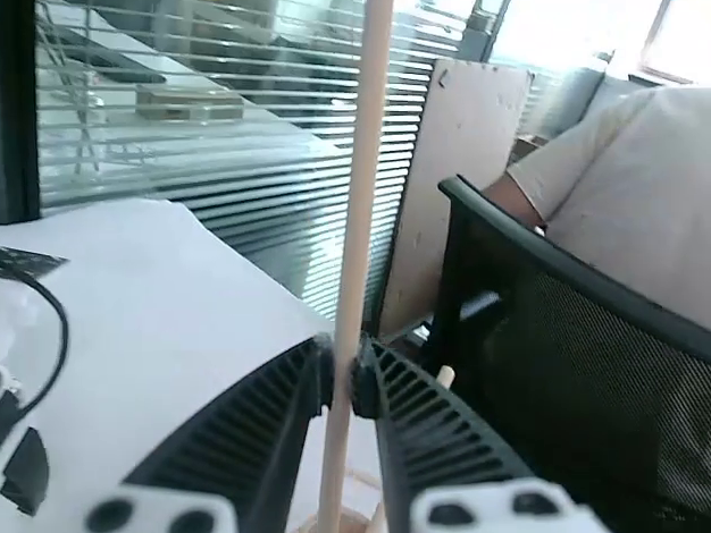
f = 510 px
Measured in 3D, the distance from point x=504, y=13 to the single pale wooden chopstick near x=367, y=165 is 52 inches.
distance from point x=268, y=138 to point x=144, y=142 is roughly 9 inches
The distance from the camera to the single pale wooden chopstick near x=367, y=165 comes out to 5 inches.
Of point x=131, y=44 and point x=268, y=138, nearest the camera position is point x=131, y=44.
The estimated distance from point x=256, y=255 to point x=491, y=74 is 25 inches.
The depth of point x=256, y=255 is 41 inches.
